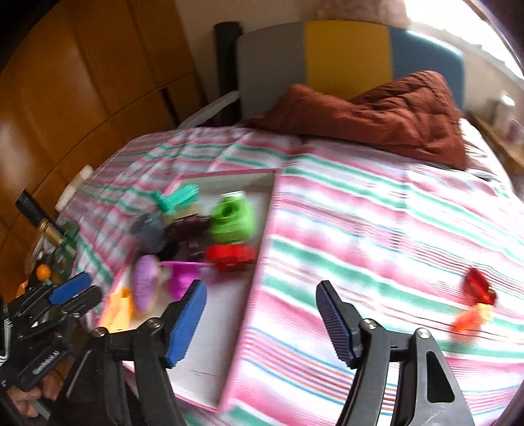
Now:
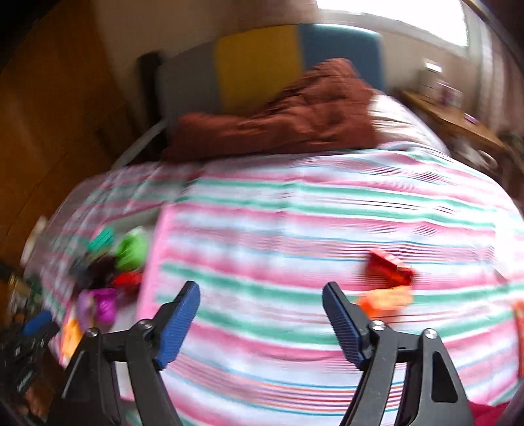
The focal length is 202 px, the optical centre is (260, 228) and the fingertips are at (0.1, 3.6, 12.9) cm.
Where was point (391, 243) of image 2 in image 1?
[481, 266]
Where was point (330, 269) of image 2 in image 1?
[440, 277]
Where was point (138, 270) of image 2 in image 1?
[243, 242]
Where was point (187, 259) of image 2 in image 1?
[307, 240]
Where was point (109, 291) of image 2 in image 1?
[193, 263]
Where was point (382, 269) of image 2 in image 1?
[478, 288]
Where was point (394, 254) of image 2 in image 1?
[484, 276]
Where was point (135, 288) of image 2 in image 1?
[236, 264]
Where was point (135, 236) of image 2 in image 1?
[238, 201]
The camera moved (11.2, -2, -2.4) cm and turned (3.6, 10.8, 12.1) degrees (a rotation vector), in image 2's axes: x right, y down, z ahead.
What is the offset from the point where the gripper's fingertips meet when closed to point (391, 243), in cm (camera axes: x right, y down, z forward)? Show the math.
Same point in image 1: (481, 266)
Lens distortion: too large to triangulate
Depth: about 22.9 cm
Right of the camera: about 17.6 cm
Down from the camera: about 2.0 cm
Offset = (right, down, depth) - fingertips = (17.6, 2.0, 22.9) - (0.1, 3.6, 12.9) = (17.5, -1.6, 10.0) cm
Would the fingertips close on that exact spot? no
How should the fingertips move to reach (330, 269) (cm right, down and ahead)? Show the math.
Same point in image 1: (440, 277)
Lens distortion: too large to triangulate
Depth: about 22.5 cm
Right of the camera: about 8.3 cm
Down from the camera: about 4.8 cm
Offset = (right, down, depth) - fingertips = (8.3, 4.8, 22.5) - (0.1, 3.6, 12.9) = (8.2, 1.2, 9.6) cm
Would the fingertips close on that exact spot? no
